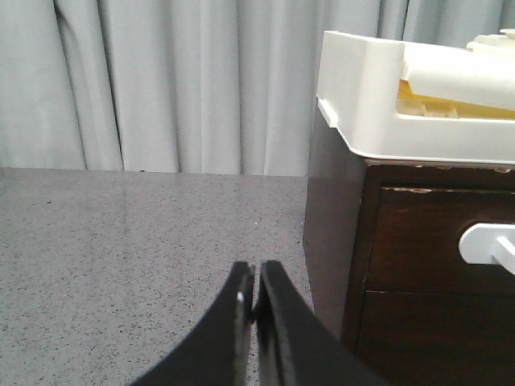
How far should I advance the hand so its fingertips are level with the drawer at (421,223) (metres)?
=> 0.133 metres
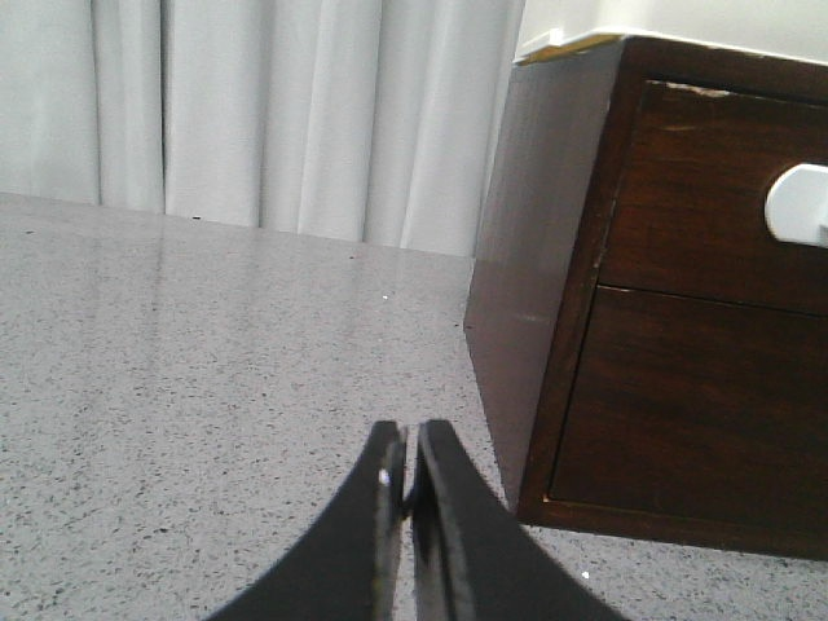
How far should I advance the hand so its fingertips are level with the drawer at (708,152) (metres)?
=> 0.143 metres
